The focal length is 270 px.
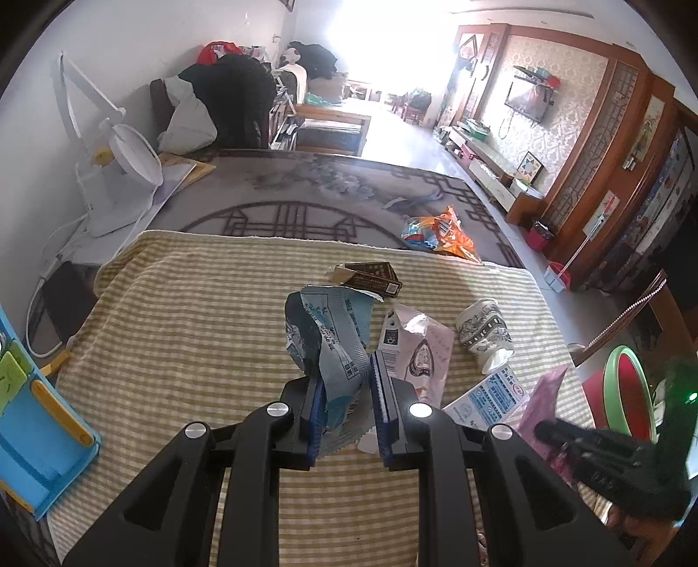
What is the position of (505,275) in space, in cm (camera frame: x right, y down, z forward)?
(27.7, -3.3, 41.8)

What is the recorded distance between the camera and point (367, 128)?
1688 millimetres

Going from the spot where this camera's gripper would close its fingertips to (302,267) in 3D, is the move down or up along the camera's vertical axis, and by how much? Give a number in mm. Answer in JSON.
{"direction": "up", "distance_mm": 69}

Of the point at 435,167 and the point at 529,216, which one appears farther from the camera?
the point at 435,167

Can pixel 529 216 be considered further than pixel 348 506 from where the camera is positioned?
Yes

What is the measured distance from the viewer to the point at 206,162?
0.487 meters

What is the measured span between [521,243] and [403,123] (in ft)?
10.296

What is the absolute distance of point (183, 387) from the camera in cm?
21.3

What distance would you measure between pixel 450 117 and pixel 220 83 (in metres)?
4.355

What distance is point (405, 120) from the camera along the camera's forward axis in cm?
401.3

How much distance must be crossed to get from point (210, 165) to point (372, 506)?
0.630m

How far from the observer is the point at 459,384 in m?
0.273

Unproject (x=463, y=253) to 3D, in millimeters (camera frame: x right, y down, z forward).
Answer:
(188, -68, 411)

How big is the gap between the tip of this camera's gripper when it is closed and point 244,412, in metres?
0.146

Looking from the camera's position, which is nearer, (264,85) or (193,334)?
(193,334)

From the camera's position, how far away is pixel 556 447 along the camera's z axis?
142mm

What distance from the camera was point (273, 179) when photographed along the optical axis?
1.553 feet

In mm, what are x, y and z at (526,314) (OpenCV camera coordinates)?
(290, 33, 369)

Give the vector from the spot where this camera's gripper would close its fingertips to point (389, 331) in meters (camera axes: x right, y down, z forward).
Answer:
(0.040, 0.002, 0.132)

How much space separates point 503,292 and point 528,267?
190.1 centimetres

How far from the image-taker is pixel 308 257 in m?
0.352

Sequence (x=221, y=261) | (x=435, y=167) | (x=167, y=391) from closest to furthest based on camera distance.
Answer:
1. (x=167, y=391)
2. (x=221, y=261)
3. (x=435, y=167)

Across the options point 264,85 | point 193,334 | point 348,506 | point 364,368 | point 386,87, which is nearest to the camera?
point 364,368

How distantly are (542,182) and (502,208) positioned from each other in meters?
0.553

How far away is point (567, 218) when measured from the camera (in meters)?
1.742

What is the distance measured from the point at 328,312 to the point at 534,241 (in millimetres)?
2594

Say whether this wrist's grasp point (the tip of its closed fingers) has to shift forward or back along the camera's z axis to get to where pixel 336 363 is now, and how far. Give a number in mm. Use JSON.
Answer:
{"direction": "back", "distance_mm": 28}
